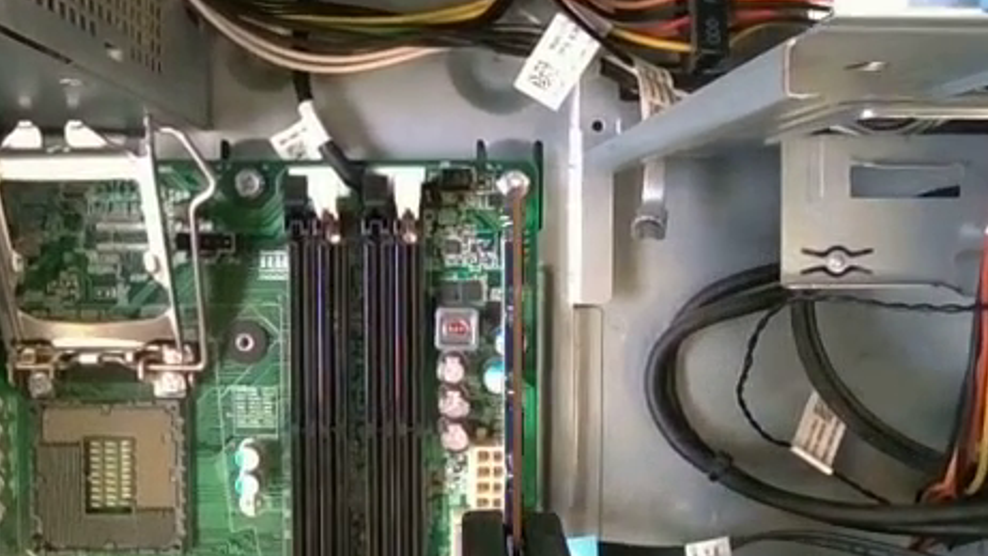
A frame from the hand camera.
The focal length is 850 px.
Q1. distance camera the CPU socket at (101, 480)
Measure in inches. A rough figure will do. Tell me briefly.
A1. The distance from the camera to the CPU socket at (101, 480) is 9 in.

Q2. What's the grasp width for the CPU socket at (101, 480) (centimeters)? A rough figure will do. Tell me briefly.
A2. In reality, the CPU socket at (101, 480) is 4 cm wide.

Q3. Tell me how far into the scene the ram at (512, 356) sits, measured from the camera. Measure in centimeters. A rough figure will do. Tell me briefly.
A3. From the lens, the ram at (512, 356) is about 23 cm away.

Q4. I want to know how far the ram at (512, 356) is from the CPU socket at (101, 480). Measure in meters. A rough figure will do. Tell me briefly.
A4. The ram at (512, 356) and the CPU socket at (101, 480) sit about 0.12 m from each other.

